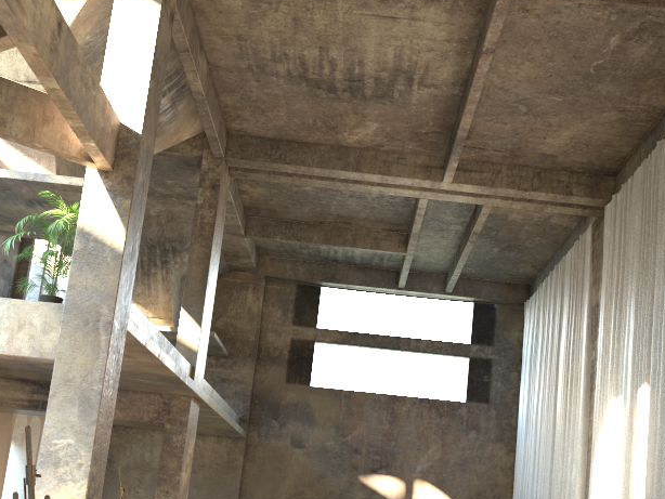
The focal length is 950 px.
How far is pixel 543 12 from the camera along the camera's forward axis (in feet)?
47.0

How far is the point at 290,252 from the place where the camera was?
92.8ft

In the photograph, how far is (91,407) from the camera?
447 inches

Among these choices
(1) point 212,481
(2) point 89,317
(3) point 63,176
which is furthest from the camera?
(1) point 212,481

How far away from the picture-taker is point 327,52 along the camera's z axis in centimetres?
1635

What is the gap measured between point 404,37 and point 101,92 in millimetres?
5846

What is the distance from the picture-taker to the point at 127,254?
12063 millimetres

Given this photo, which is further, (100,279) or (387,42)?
(387,42)

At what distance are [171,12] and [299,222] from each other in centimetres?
1227

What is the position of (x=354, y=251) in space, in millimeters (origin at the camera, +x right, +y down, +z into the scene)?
(646, 79, 27414)

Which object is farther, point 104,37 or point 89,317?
point 104,37

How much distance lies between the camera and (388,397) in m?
28.1

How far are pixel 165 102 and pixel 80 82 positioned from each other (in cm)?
731

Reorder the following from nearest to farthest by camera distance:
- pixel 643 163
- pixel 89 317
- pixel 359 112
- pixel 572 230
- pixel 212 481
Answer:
pixel 89 317
pixel 643 163
pixel 359 112
pixel 572 230
pixel 212 481

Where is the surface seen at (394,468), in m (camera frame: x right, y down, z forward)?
(1.82, 6.42, 27.47)

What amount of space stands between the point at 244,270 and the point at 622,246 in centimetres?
1346

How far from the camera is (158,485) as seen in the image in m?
18.2

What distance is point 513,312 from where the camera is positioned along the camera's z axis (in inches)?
1133

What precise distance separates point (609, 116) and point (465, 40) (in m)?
3.58

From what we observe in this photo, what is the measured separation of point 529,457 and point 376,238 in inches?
278

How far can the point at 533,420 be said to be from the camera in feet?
80.8

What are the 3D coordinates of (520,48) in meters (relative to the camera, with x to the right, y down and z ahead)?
(3.00, -3.19, 15.41)
